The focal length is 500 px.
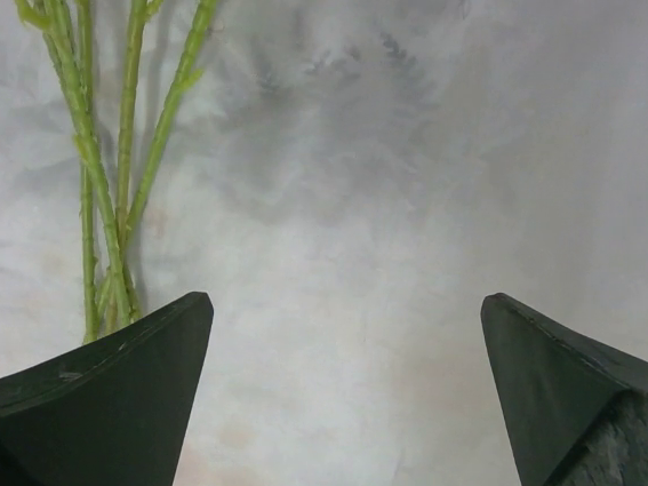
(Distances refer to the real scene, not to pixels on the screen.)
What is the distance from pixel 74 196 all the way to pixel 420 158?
160 mm

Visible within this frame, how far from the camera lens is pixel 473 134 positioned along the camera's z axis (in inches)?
7.55

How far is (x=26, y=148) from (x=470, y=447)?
262 mm

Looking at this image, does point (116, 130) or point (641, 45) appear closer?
point (641, 45)

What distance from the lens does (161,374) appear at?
0.11m

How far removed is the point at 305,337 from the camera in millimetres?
246

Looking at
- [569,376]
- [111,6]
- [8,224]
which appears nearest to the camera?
[569,376]

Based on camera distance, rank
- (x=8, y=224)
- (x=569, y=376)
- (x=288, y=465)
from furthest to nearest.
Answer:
(x=288, y=465)
(x=8, y=224)
(x=569, y=376)

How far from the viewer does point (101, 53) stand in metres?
0.20

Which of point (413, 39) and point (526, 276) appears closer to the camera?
point (413, 39)

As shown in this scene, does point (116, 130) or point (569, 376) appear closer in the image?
point (569, 376)

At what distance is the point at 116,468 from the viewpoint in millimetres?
92

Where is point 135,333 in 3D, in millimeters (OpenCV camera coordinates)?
(-41, 20, 109)

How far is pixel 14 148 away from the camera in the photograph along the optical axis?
0.23 meters

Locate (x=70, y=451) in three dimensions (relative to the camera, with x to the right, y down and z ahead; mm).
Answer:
(-39, 32, 78)

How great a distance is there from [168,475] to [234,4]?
0.523ft

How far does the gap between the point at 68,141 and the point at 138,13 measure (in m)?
0.07

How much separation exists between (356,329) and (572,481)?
153 mm

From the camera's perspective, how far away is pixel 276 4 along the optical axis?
18.3cm

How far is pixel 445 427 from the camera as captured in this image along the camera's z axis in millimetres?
255

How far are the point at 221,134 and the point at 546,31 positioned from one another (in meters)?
0.13

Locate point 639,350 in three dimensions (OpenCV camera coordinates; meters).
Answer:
(0.145, 0.049, 0.218)

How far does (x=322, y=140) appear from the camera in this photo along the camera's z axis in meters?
0.20
